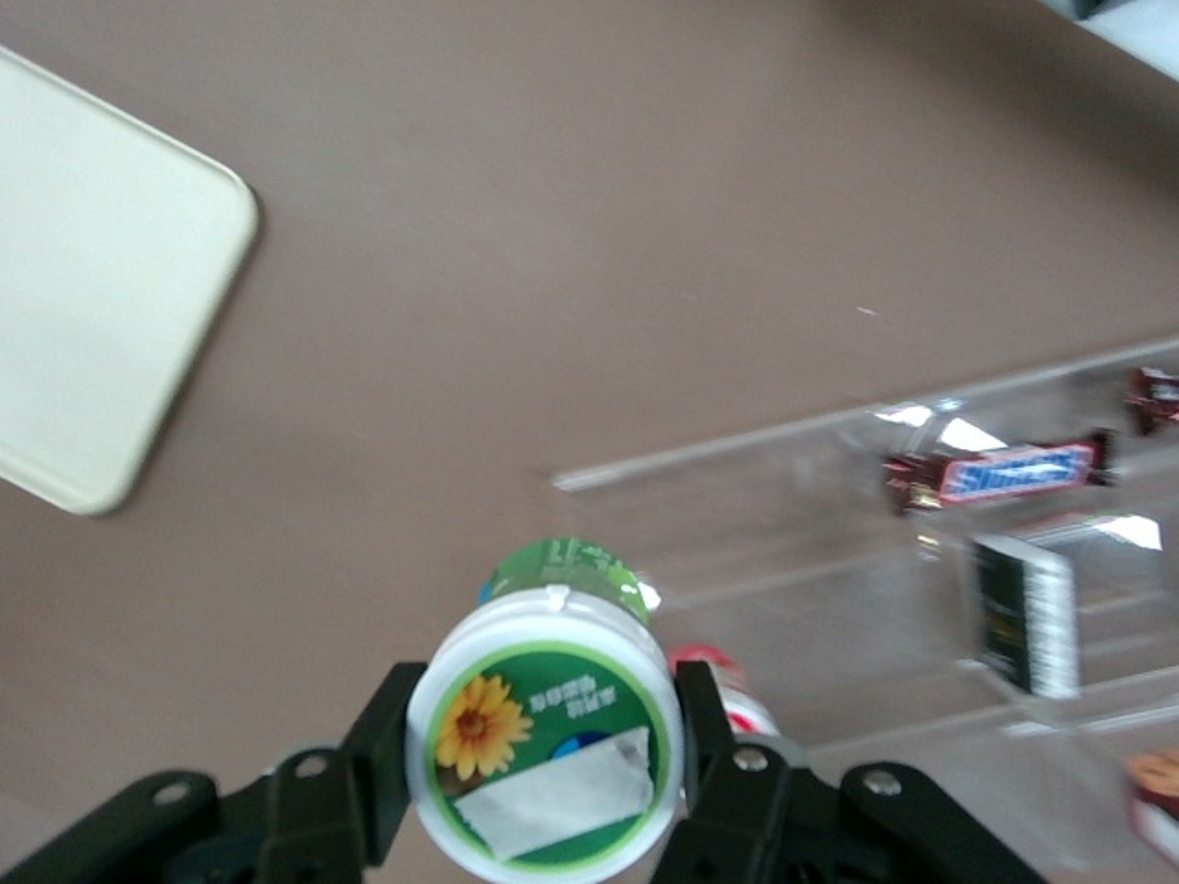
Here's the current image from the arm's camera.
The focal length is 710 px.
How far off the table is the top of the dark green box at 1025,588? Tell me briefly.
Its top is 0.145 metres up.
